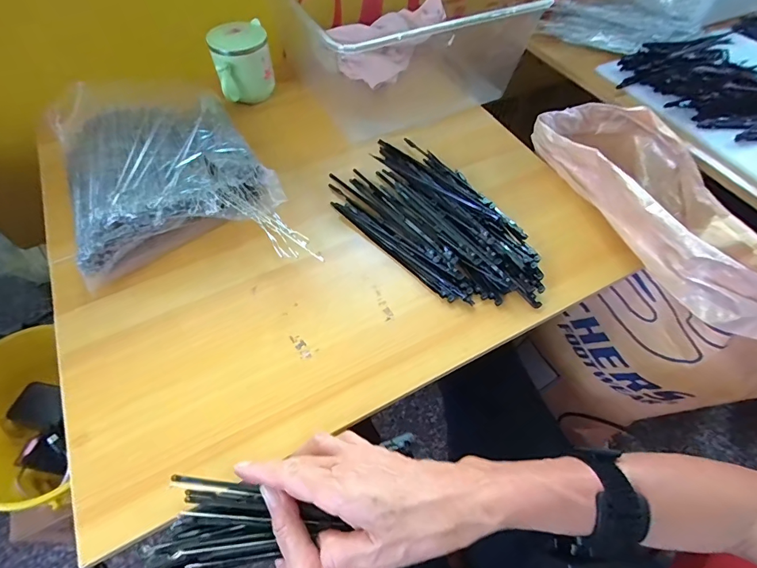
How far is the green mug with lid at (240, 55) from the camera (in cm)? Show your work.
Edge pixels: (231, 21), (258, 103)
Real span: about 12.2 cm
Apparent span = sqrt((258 - 231)^2 + (103 - 21)^2) = 86 px
Focal length: about 390 px
Depth = focal length * real span / apparent span = 390 * 12.2 / 86 = 55.3 cm
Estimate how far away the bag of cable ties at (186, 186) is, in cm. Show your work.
Edge pixels: (75, 258), (323, 258)
Real span: about 28.0 cm
Apparent span = 323 - 75 = 248 px
Depth = focal length * real span / apparent span = 390 * 28.0 / 248 = 44.0 cm
